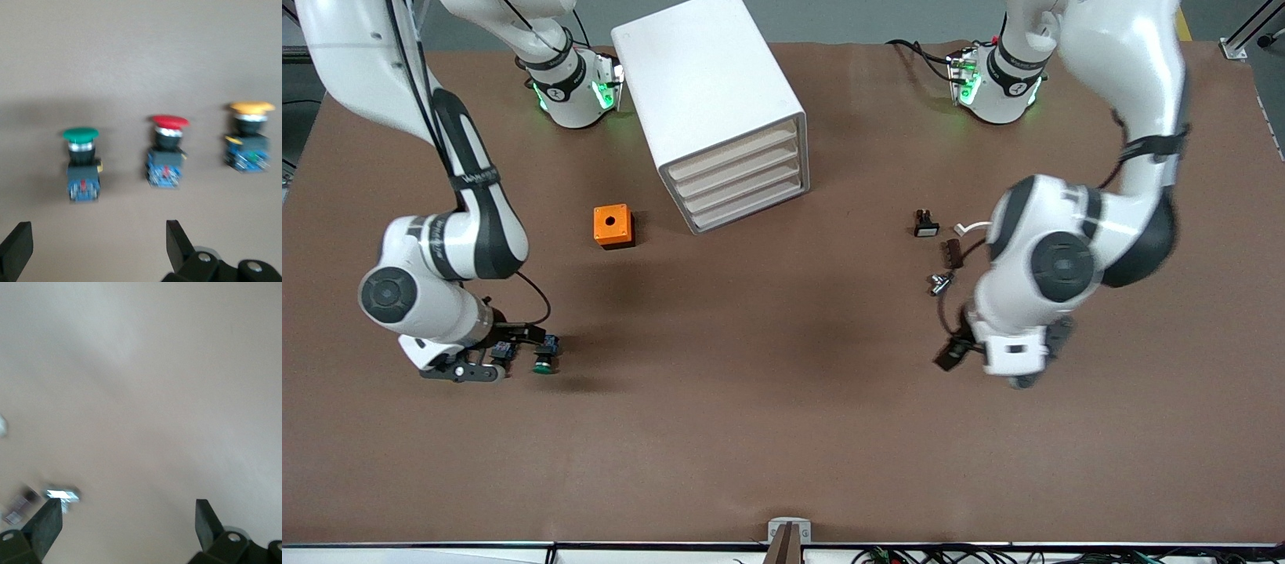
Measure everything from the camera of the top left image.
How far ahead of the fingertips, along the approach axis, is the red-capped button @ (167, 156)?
0.085 m
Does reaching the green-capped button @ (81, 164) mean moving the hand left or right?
Left
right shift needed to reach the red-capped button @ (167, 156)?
Yep
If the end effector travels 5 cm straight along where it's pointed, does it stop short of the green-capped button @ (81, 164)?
Yep
